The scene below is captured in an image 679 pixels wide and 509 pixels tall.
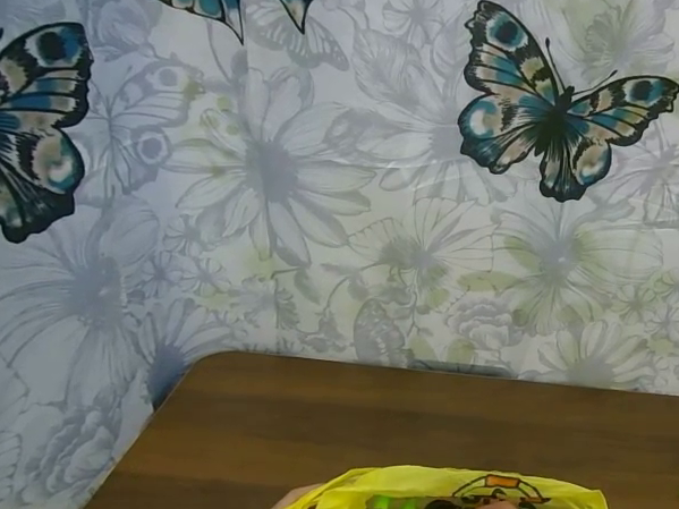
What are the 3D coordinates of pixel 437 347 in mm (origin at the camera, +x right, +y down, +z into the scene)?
(136, 146, 731)

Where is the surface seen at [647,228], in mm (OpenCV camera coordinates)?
(357, -35, 552)

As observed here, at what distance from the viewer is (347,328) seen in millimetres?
719

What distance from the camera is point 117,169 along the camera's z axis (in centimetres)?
58.0

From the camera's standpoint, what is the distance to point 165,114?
1.996 ft

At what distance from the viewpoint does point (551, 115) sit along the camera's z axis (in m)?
0.52

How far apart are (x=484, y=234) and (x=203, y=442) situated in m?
0.41

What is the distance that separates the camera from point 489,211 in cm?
60.7

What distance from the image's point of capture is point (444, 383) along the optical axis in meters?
0.73

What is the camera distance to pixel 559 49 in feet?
1.59

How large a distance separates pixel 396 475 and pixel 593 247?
356 mm

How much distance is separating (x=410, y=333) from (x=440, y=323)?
0.145 feet

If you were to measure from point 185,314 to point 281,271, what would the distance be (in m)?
0.14

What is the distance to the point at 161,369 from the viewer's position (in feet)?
2.38

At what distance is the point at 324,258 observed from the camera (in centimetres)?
65.8

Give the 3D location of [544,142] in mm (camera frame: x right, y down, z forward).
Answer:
(218, -136, 536)

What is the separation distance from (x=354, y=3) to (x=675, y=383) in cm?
65.0
